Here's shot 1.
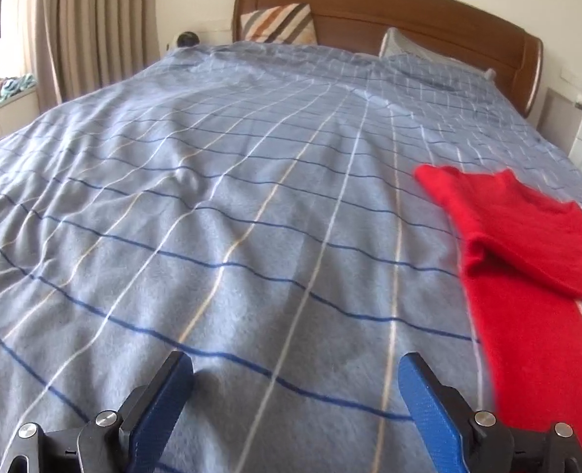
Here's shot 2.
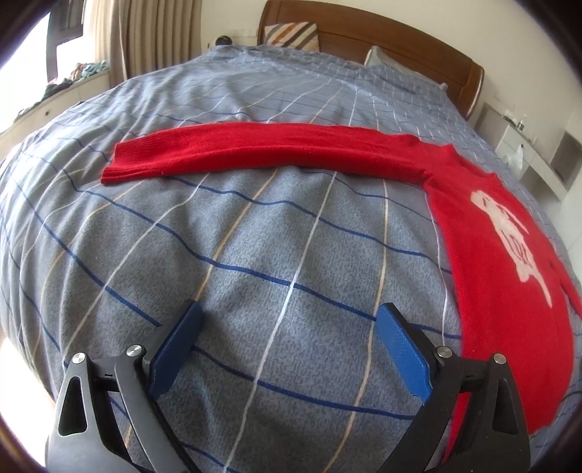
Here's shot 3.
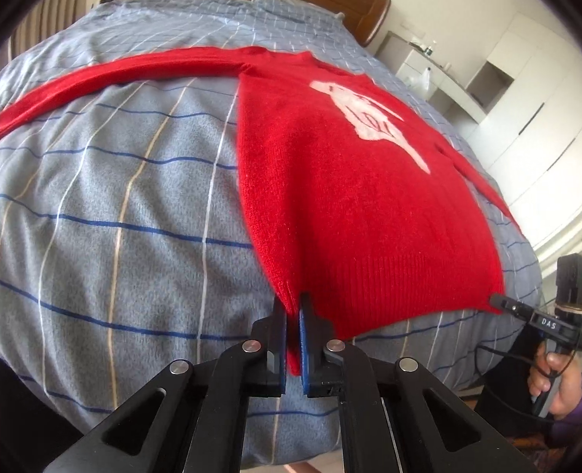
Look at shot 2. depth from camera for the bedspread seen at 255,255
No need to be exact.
About 12cm.
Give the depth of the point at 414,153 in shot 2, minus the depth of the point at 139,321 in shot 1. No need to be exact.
13cm.
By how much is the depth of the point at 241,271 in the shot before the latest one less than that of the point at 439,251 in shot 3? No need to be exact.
6cm.
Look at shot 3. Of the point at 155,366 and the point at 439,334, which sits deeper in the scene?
The point at 439,334.
